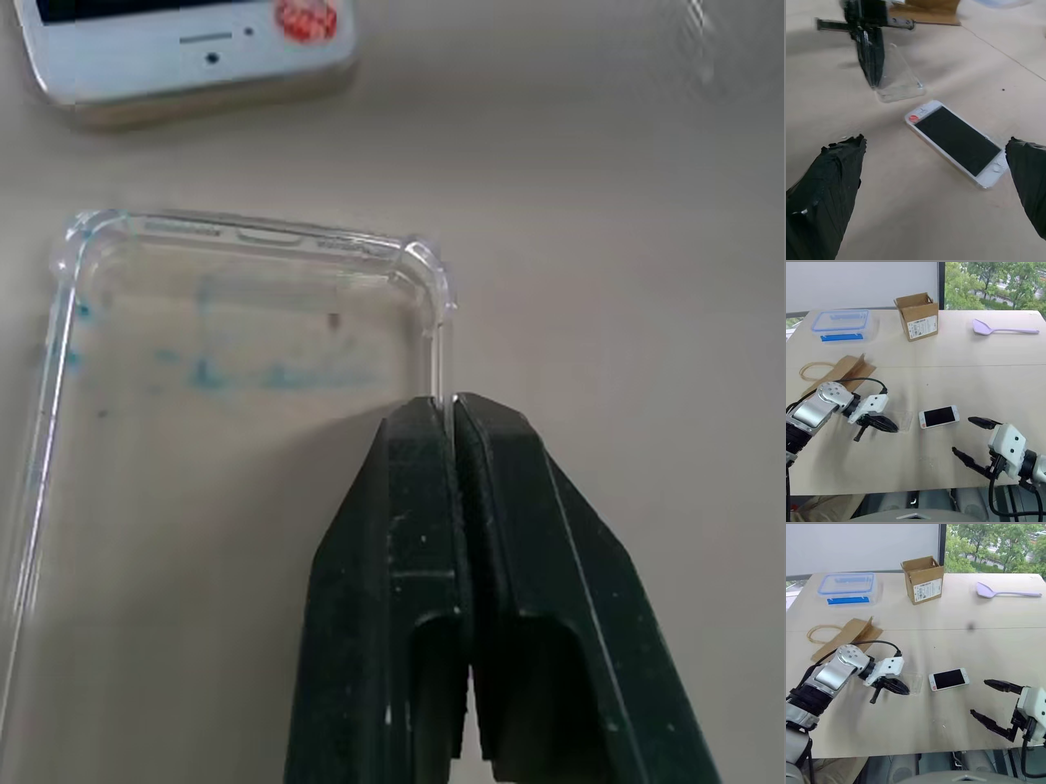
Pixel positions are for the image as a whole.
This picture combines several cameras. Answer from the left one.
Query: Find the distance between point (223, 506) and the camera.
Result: 94 mm
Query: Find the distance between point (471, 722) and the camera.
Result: 77 mm
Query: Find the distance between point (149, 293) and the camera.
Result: 101 mm
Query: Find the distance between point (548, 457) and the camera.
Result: 75 mm
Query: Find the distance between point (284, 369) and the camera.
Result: 103 mm
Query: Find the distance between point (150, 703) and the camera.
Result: 82 mm
